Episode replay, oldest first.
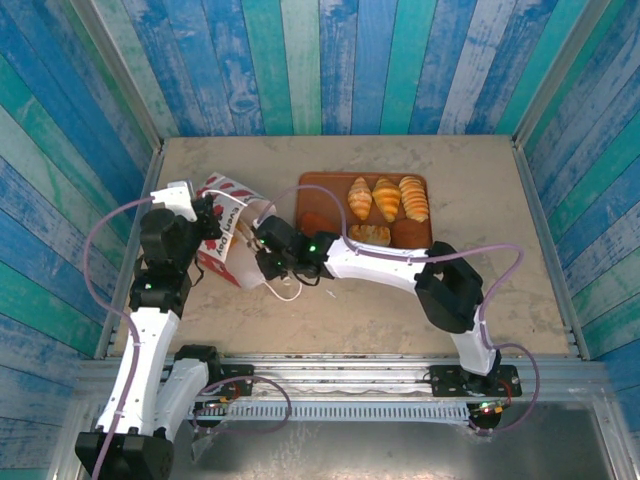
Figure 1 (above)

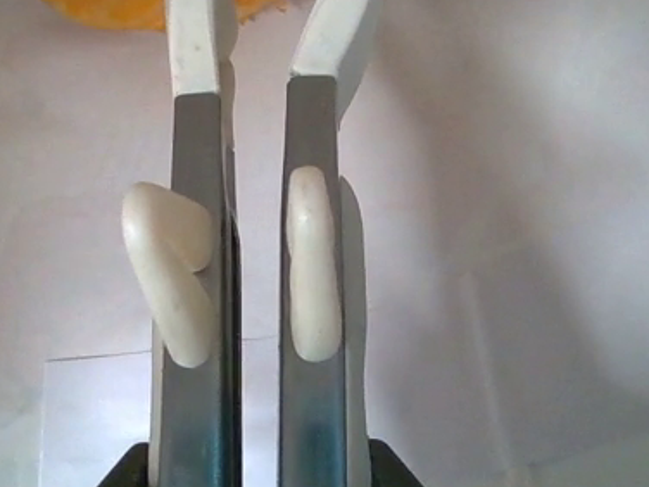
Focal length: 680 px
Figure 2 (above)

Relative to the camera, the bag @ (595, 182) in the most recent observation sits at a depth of 8 inches.
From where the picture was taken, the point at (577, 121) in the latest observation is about 8 inches away.
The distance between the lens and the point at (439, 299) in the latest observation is 8 inches.
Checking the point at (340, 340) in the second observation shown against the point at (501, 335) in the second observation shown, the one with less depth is the point at (340, 340) in the second observation shown.
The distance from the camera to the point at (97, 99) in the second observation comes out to 9 inches.
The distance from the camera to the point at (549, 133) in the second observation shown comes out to 8 inches.
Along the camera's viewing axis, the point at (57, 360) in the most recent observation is 8 inches out.
